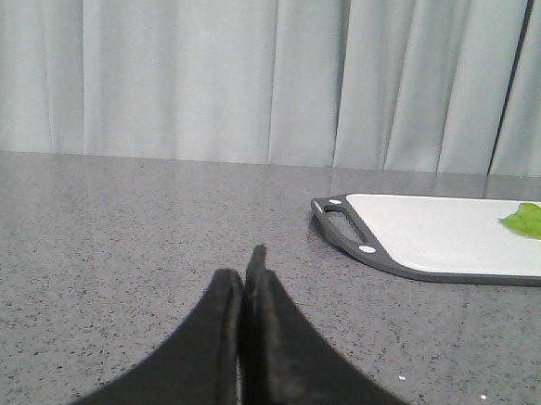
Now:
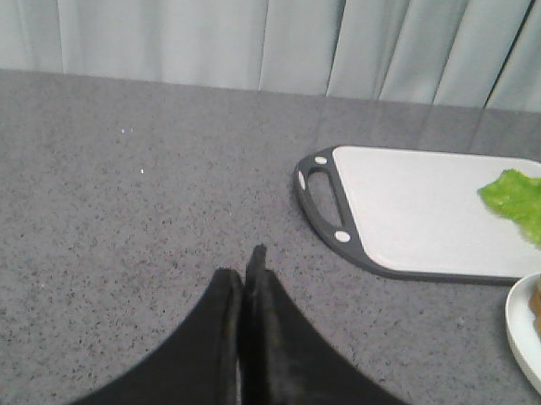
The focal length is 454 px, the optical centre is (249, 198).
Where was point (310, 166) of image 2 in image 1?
[325, 204]
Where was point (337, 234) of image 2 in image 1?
[361, 247]
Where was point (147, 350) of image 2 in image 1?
[165, 333]
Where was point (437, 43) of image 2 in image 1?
[432, 114]
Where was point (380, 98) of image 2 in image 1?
[386, 168]
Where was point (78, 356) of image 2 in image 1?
[88, 337]
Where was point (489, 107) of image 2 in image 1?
[493, 173]
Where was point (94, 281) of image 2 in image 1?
[108, 282]
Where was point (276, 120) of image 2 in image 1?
[287, 180]
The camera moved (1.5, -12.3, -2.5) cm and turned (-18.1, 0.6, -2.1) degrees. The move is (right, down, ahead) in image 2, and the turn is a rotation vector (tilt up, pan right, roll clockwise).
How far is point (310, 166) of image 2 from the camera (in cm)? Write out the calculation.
Match in image 1: (325, 204)
Lens distortion: small
With the camera's turn undone = (325, 204) rotated by (18.1, -0.6, 2.1) degrees = (326, 59)
Parallax in y = 59 - 166 = -107 px
Pixels from centre = 59 - 198 = -139 px
Depth = (focal length * move down - pixels from centre * move ahead) / parallax = (454 * (-12.3) - (-139) * (-2.5)) / (-107) = (-5584.2 - 347.5) / (-107) = -5931.7 / (-107) = 55.4 cm
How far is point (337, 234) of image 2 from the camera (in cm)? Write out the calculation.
Match in image 1: (361, 247)
Lens distortion: small
With the camera's turn undone = (361, 247) rotated by (18.1, -0.6, 2.1) degrees = (358, 106)
Parallax in y = 106 - 234 = -128 px
Pixels from centre = 106 - 198 = -92 px
Depth = (focal length * move down - pixels from centre * move ahead) / parallax = (454 * (-12.3) - (-92) * (-2.5)) / (-128) = (-5584.2 - 230) / (-128) = -5814.2 / (-128) = 45.4 cm
